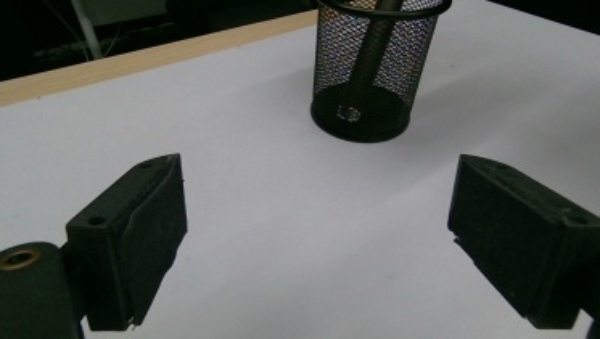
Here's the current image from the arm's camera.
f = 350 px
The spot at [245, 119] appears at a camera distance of 29.0 cm.
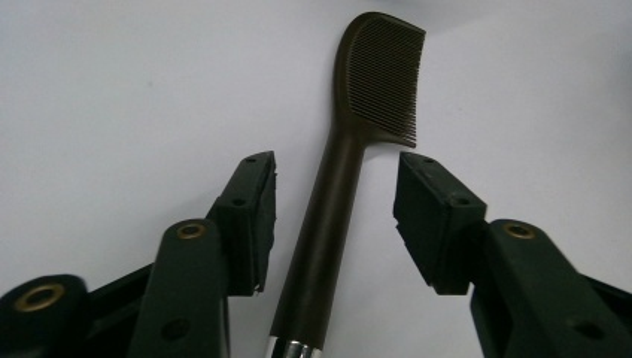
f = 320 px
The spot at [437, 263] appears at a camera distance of 8.2 cm.
